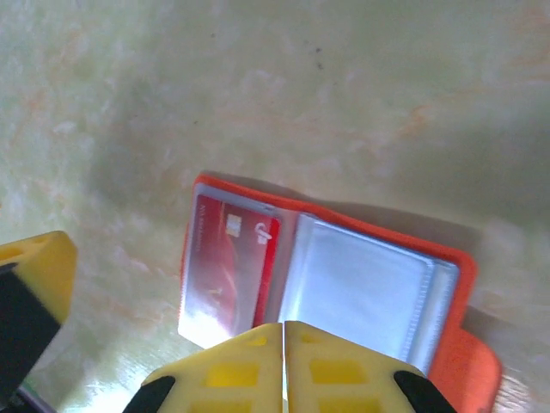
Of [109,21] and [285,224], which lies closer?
[285,224]

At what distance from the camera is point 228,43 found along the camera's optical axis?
0.176m

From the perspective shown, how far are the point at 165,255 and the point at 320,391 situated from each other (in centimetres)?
17.8

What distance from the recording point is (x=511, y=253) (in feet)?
0.413

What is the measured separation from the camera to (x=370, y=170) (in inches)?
5.83

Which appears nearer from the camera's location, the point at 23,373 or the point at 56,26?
the point at 23,373

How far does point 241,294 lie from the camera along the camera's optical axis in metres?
0.177

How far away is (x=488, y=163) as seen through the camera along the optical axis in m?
0.126

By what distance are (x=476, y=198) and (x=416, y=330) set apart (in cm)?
5.8

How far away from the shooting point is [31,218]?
297mm

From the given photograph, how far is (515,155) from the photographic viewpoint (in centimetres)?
12.2

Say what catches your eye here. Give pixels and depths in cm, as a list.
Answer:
- glossy red credit card (230, 262): 17.8 cm

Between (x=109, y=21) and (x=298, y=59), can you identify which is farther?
(x=109, y=21)

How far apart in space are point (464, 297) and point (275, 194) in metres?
0.095

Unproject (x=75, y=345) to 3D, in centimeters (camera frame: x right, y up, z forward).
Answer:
(-17.6, -12.0, 28.7)

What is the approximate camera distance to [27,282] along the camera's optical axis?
127 mm

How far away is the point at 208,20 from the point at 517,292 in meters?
0.194

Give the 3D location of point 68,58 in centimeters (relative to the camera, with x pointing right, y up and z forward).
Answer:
(-15.4, 11.0, 24.4)
